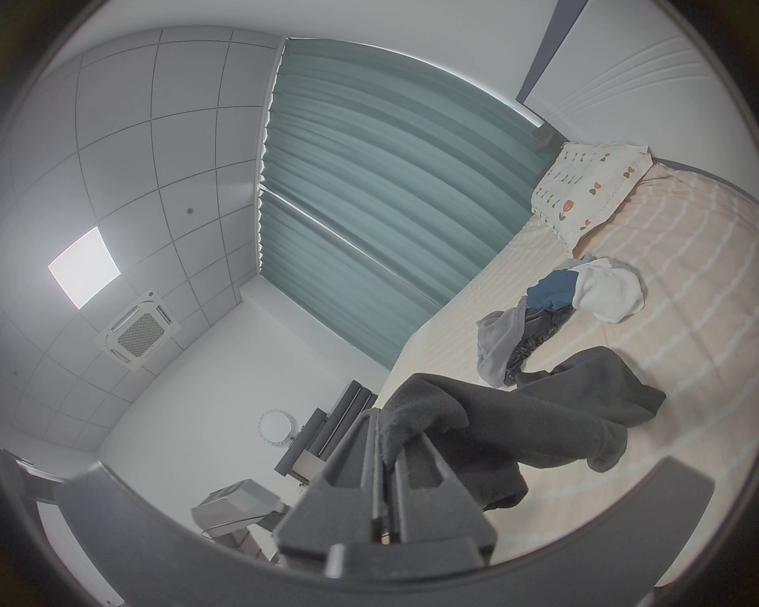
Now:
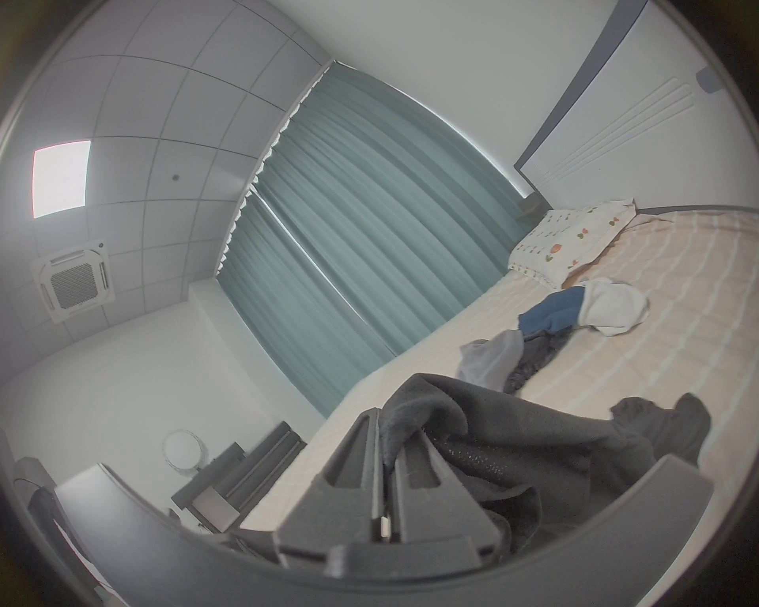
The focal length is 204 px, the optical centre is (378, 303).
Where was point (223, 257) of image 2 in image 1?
[260, 255]
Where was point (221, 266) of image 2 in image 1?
[262, 263]
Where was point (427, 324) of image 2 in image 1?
[464, 273]
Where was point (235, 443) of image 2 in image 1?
[318, 409]
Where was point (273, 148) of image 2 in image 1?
[266, 144]
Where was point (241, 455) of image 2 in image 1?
[324, 417]
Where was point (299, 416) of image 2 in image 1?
[367, 373]
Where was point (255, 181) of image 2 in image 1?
[262, 180]
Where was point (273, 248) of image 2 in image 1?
[302, 235]
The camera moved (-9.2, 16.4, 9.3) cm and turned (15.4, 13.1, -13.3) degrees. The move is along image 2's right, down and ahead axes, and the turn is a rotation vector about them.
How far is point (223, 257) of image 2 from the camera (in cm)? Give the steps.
In image 1: (260, 255)
Lens distortion: too large to triangulate
Depth ≈ 257.5 cm
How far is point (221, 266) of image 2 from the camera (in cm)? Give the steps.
In image 1: (262, 263)
Lens distortion: too large to triangulate
Depth ≈ 264.8 cm
